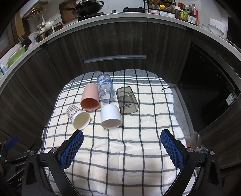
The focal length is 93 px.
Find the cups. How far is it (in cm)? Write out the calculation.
Location: (111, 116)
Edges: (100, 116), (121, 116)
Size in the image = 121 - 100 = 21 px
Physical size ≈ 6.6 cm
Depth = focal length * physical size / size in the image = 93 * 6.6 / 21 = 29.2 cm
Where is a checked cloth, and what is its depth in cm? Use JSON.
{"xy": [128, 158], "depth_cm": 25.2}
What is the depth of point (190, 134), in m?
0.681
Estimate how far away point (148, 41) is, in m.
0.623
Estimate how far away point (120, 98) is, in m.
0.356
